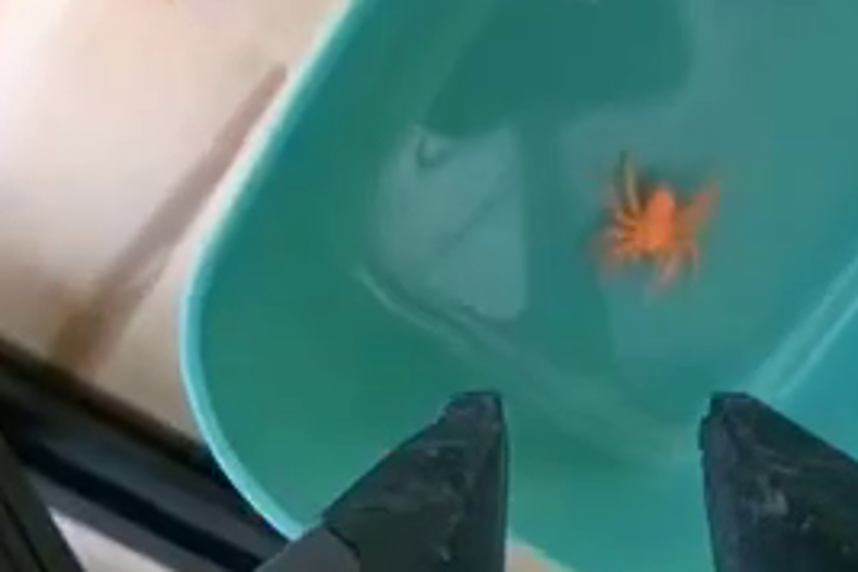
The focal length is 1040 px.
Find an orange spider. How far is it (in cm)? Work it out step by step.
Position in the image: (653, 223)
Endpoints: (613, 215), (696, 241)
Size in pixels = √((696 − 613)² + (241 − 215)²) = 87 px
True size ≈ 2.0 cm
Depth = focal length × true size ÷ size in pixels = 1040 × 2.0 ÷ 87 = 23.9 cm
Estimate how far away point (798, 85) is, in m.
0.22
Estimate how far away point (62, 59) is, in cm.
20.9
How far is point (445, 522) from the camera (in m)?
0.07
